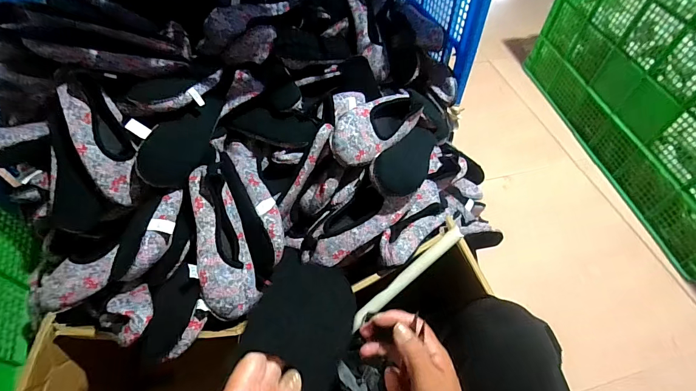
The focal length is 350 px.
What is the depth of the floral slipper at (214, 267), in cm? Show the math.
Edges: (197, 167), (237, 317)
Actual span across the view ≈ 25.4 cm
Span in the image = √((237 - 197)² + (317 - 167)²) = 155 px
Depth = focal length × actual span / span in the image = 350 × 25.4 / 155 = 57.4 cm
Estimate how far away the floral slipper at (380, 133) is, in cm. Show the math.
Edges: (334, 155), (412, 98)
Actual span across the view ≈ 18.9 cm
Span in the image = √((412 - 334)² + (155 - 98)²) = 97 px
Depth = focal length × actual span / span in the image = 350 × 18.9 / 97 = 68.2 cm
